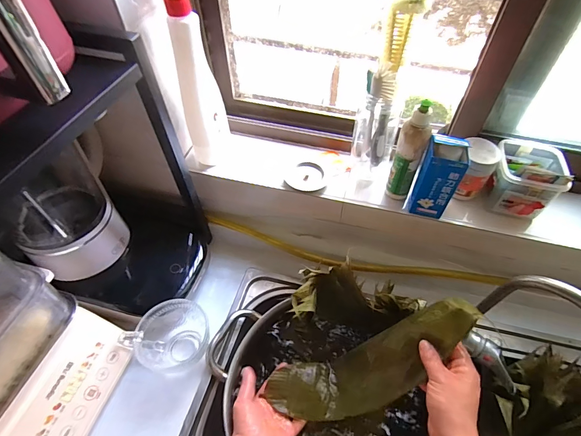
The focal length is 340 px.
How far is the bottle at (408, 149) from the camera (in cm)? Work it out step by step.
Edges: (428, 100), (390, 197)
Actual size ≈ 16.8 cm
Apparent size = √((428 - 390)² + (197 - 100)²) = 104 px
Distance = focal length × actual size / apparent size = 340 × 16.8 / 104 = 54.9 cm
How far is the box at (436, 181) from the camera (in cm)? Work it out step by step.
Edges: (455, 137), (425, 216)
Actual size ≈ 13.4 cm
Apparent size = √((455 - 425)² + (216 - 137)²) = 85 px
Distance = focal length × actual size / apparent size = 340 × 13.4 / 85 = 53.6 cm
